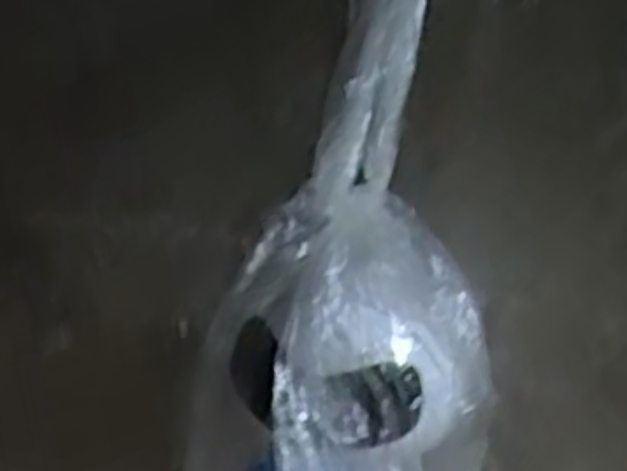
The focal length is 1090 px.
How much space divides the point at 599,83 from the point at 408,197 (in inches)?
2.50

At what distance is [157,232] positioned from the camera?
433 mm

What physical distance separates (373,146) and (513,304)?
6.5cm

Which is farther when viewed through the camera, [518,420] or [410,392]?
[518,420]

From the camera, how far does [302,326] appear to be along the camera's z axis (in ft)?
1.020

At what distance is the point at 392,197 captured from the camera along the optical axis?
335mm

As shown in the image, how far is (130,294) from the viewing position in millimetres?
447

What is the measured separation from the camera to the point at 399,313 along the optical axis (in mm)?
312

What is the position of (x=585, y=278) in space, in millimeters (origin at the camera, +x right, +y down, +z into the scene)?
(78, 13, 327)

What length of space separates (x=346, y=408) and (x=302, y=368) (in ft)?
0.054

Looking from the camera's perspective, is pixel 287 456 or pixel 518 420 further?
pixel 518 420

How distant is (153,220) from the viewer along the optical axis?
43.0 cm

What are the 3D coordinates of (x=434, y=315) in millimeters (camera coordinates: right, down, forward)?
(34, 23, 313)

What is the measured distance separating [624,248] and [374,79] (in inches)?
3.38

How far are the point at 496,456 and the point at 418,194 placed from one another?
8.6 cm

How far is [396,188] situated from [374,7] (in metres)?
0.054

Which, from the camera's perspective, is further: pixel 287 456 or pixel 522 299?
pixel 522 299

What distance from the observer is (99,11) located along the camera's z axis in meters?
0.509

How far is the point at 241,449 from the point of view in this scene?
33.4 cm

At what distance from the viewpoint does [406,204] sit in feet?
1.097

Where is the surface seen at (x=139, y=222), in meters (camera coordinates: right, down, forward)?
(-0.070, -0.005, 0.435)
